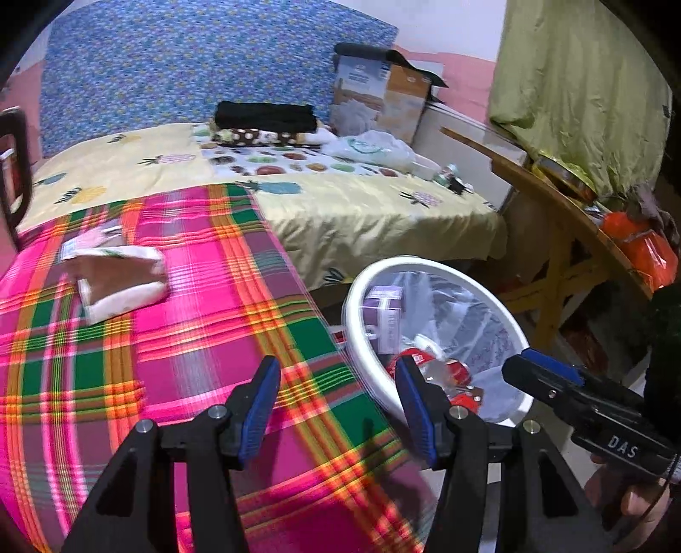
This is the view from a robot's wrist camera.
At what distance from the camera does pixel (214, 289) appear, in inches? 8.6
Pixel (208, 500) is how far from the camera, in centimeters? 4.1
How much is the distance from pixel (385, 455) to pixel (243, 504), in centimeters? 9.9
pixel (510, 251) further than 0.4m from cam yes
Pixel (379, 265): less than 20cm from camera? no
